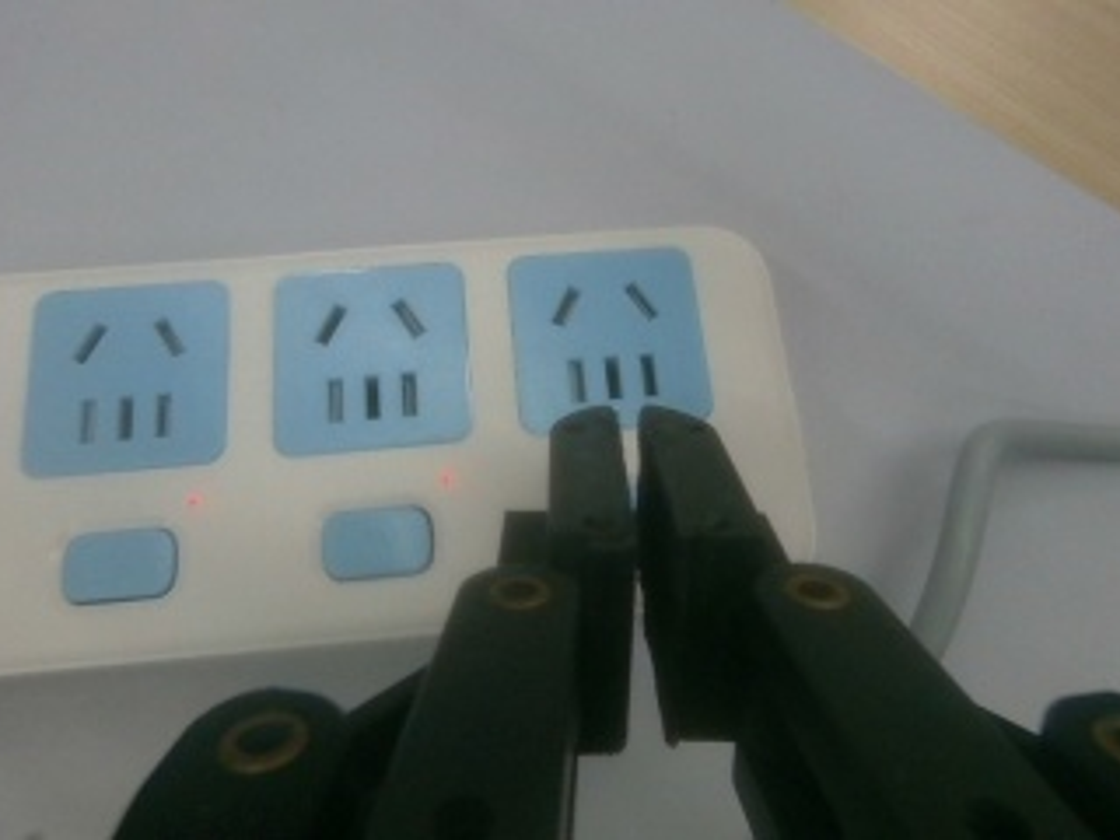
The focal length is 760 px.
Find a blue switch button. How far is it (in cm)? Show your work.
Location: (120, 561)
Edge pixels: (66, 570), (178, 561)
Size in pixels = √((178 − 66)² + (570 − 561)²) = 112 px
True size ≈ 1.8 cm
Distance = focal length × true size / size in pixels = 760 × 1.8 / 112 = 12.2 cm
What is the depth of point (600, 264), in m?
0.141
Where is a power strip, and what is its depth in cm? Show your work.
Location: (169, 463)
Edge pixels: (284, 256), (320, 643)
Size in pixels = √((320 − 284)² + (643 − 256)²) = 389 px
True size ≈ 6.9 cm
Distance = focal length × true size / size in pixels = 760 × 6.9 / 389 = 13.5 cm
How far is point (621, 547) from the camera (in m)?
0.075
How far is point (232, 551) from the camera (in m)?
0.125
